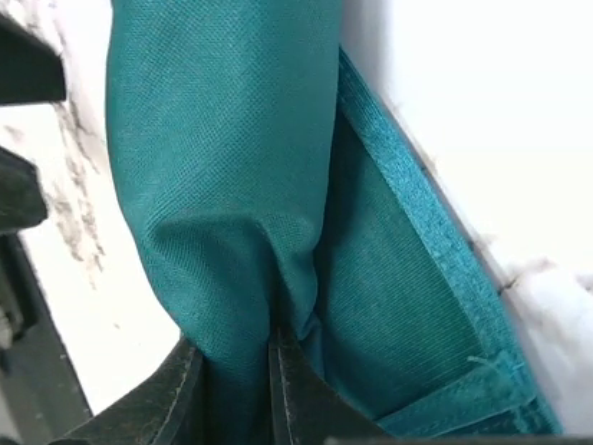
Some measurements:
Where along the depth axis is pixel x=457, y=230, counting from the camera (centimeters)? Tell me briefly.
In this image, the depth of pixel x=457, y=230 is roughly 11.2 centimeters.

How far off is pixel x=326, y=82 from whoever took this picture (centimeters)? Tell me briefly.
Pixel x=326, y=82 lies at roughly 11.5 centimeters from the camera.

From the viewpoint of this shot, is pixel x=250, y=20 under 5.5 centimeters away? Answer yes or no.
No

